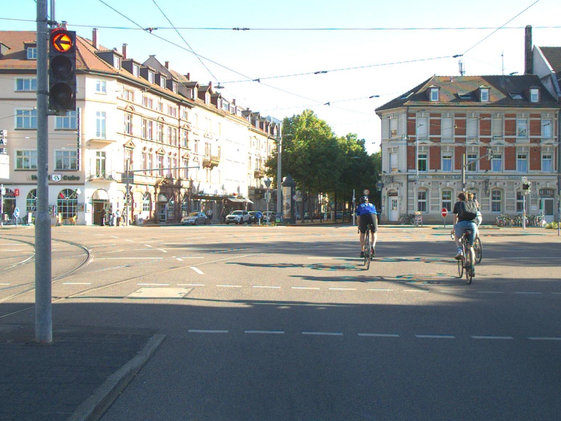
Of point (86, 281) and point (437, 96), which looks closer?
point (86, 281)

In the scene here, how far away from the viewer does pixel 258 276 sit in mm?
12197

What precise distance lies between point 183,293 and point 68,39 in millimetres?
4639

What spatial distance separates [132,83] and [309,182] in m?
25.0

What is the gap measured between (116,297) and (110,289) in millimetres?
1061

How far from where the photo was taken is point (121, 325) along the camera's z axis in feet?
23.5

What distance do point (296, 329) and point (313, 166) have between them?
62659 mm

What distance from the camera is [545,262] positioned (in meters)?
16.0

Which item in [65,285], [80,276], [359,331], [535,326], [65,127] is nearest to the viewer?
[359,331]

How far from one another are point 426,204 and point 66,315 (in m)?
53.4

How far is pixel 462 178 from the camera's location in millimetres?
52822

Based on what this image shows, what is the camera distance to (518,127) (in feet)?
191

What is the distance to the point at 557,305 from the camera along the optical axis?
30.8 ft

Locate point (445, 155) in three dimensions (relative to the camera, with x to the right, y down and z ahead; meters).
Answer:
(16.52, -5.21, 58.22)

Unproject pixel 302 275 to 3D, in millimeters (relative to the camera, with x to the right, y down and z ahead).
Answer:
(459, 1337, 12548)

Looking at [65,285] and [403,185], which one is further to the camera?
[403,185]

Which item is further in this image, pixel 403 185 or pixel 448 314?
pixel 403 185

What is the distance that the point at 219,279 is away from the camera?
38.3ft

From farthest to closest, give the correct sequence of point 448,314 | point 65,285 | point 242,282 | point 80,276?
1. point 80,276
2. point 242,282
3. point 65,285
4. point 448,314

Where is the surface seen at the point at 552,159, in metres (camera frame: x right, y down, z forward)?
(27.16, -4.87, 58.11)

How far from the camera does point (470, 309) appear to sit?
8.87 meters

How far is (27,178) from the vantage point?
2251 inches

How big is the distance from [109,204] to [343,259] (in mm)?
47824
